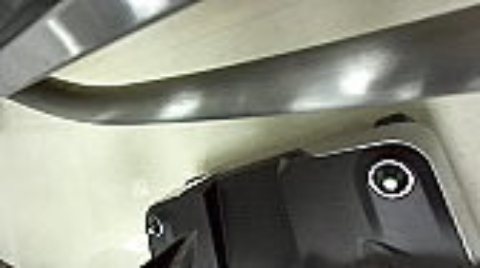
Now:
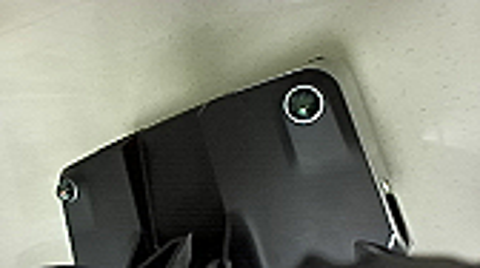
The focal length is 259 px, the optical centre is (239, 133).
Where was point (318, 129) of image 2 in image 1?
[406, 205]
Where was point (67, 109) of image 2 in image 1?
[147, 141]
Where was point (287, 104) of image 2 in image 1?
[372, 176]
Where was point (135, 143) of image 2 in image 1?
[215, 189]
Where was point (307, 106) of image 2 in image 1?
[394, 182]
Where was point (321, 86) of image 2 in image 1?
[409, 163]
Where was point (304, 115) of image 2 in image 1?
[390, 189]
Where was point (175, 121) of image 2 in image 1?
[252, 172]
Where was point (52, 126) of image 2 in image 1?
[134, 155]
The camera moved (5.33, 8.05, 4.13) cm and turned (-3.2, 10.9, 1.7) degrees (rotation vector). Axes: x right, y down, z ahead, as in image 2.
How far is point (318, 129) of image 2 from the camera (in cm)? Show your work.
Match in image 1: (406, 205)
Lens distortion: small
With the camera's turn undone = (406, 205) rotated by (3.2, -10.9, -1.7) degrees = (343, 180)
Parallax in y = 180 - 129 = 51 px
Pixels from centre = 180 - 133 = 47 px
Depth = (focal length * move down - pixels from centre * move ahead) / parallax = (259 * 8.05 - 47 * 4.13) / 51 = (2084.95 - 194.11) / 51 = 1890.84 / 51 = 37.1 cm
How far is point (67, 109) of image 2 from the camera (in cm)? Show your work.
Match in image 1: (147, 141)
Lens distortion: small
With the camera's turn undone = (147, 141) rotated by (3.2, -10.9, -1.7) degrees = (87, 130)
Parallax in y = 130 - 109 = 21 px
Pixels from centre = 130 - 133 = -3 px
Depth = (focal length * move down - pixels from centre * move ahead) / parallax = (259 * 8.05 - (-3) * 4.13) / 21 = (2084.95 - (-12.39)) / 21 = 2097.34 / 21 = 99.9 cm
